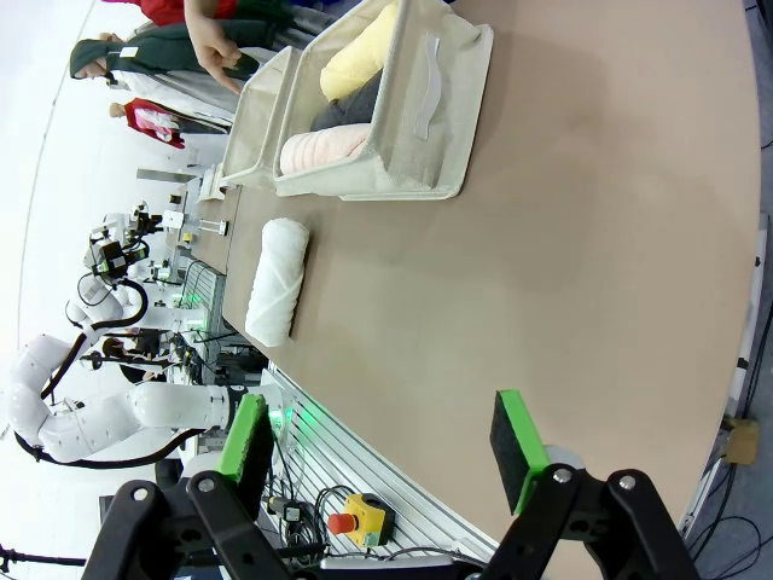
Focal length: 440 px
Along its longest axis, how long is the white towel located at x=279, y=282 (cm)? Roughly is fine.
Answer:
Roughly 22 centimetres at its longest.
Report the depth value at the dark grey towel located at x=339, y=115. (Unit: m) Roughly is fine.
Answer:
0.54 metres, roughly.
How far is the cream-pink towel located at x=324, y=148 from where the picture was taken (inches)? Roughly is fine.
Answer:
I'd say 20 inches.
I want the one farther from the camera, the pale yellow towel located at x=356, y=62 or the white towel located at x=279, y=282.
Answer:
It would be the white towel.
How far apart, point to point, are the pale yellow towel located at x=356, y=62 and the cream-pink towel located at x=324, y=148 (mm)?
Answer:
approx 122 millimetres
